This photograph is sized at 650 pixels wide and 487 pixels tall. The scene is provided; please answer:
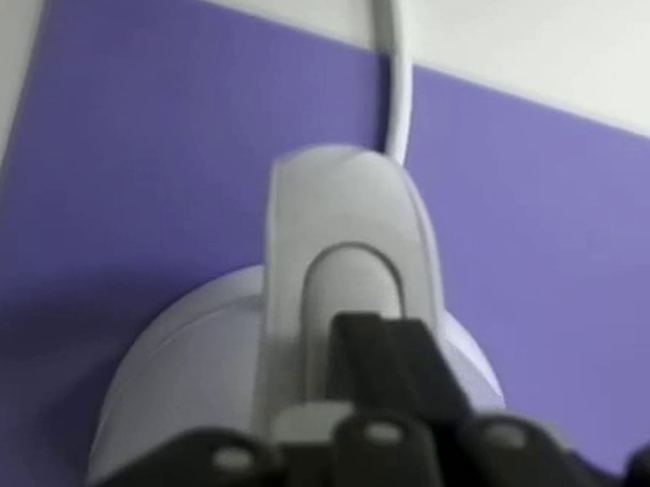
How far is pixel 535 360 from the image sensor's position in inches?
14.29

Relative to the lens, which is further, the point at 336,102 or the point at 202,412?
the point at 336,102

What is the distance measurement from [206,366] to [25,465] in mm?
94

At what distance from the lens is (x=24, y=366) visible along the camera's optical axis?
1.152ft

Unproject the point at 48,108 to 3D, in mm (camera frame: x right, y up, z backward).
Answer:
(-87, 43, -335)

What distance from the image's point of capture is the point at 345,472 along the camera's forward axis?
11.9 centimetres

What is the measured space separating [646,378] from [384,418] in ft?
0.834

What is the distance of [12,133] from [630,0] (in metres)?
0.192

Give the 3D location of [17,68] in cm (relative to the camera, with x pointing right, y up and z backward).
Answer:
(-9.6, 5.5, -33.2)

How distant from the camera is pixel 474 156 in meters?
0.347

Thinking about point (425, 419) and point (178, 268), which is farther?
point (178, 268)

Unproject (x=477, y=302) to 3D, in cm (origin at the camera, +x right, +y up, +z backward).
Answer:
(4.8, -1.9, -35.8)

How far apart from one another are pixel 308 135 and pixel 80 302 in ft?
0.300

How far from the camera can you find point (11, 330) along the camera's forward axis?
34.8 cm

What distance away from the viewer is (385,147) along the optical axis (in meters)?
0.341

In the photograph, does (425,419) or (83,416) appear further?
(83,416)

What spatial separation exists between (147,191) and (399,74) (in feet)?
0.281

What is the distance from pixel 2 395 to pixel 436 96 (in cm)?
17.1

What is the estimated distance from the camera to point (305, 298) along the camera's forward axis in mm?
179

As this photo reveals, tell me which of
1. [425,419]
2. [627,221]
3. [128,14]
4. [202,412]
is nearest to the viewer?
[425,419]

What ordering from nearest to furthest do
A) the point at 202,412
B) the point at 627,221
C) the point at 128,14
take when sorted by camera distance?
the point at 202,412
the point at 128,14
the point at 627,221

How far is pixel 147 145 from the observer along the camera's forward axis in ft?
1.112

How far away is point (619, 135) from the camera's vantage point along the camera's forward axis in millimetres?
349
